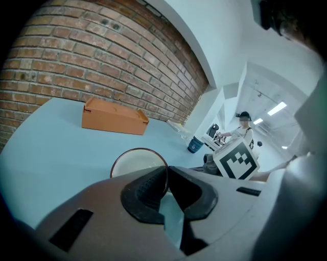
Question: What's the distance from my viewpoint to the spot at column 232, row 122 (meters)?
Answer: Roughly 3.54 meters.

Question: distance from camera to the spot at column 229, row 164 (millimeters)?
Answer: Roughly 88 millimeters.

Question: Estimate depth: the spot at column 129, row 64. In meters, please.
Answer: Roughly 0.33 meters.

